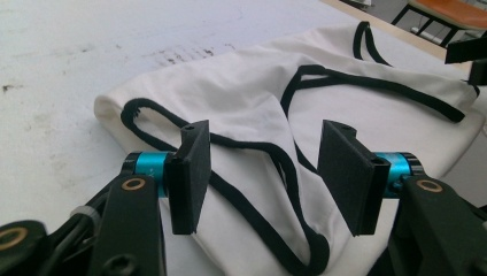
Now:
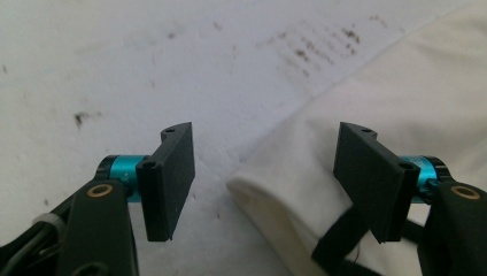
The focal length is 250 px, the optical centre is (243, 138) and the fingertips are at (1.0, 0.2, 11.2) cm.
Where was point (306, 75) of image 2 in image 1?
[170, 69]
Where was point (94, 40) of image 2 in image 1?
[28, 51]
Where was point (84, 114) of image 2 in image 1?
[10, 86]
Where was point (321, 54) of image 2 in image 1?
[184, 61]
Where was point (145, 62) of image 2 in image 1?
[62, 63]
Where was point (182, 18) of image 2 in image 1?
[95, 42]
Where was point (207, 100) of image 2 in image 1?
[100, 81]
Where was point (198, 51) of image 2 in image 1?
[101, 58]
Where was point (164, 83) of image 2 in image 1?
[72, 73]
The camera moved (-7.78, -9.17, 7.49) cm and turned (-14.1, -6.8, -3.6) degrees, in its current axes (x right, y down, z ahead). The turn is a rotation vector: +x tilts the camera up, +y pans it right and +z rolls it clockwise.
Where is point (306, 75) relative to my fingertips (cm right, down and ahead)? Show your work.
In image 1: (170, 69)
Lens distortion: small
Without the rotation = (170, 69) rotated by (14.1, 6.8, 3.6) degrees = (202, -5)
Disparity in x = 202 - 306 = -104 px
Pixels from centre = 202 - 243 = -41 px
Depth = (focal length * move right - pixels from centre * move ahead) / disparity = (250 * (-7.78) - (-41) * 7.49) / (-104) = (-1945 - (-307.09)) / (-104) = -1637.91 / (-104) = 15.7 cm
Right of the camera = (x - centre x) * depth / focal length = (306 - 243) * 15.7 / 250 = 4.0 cm
Down from the camera = (y - centre y) * depth / focal length = (75 - 138) * 15.7 / 250 = -4.0 cm
From the fingertips = (right, down, depth) - fingertips = (4.0, -4.0, 15.7) - (1.0, 0.2, 11.2) = (3.0, -4.2, 4.5) cm
Between the fingers? no
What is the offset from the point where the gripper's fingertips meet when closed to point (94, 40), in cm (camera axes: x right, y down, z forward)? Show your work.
In image 1: (28, 51)
Lens distortion: small
Without the rotation = (28, 51) rotated by (14.1, 6.8, 3.6) degrees = (60, -27)
Disparity in y = -27 - 40 = -67 px
Pixels from centre = -27 - 138 = -165 px
Depth = (focal length * move down - pixels from centre * move ahead) / disparity = (250 * (-9.17) - (-165) * 7.49) / (-67) = (-2292.5 - (-1235.85)) / (-67) = -1056.65 / (-67) = 15.8 cm
Right of the camera: about -9.6 cm
Down from the camera: about -6.2 cm
From the fingertips = (right, down, depth) - fingertips = (-9.6, -6.2, 15.8) - (1.0, 0.2, 11.2) = (-10.6, -6.4, 4.6) cm
Between the fingers? no
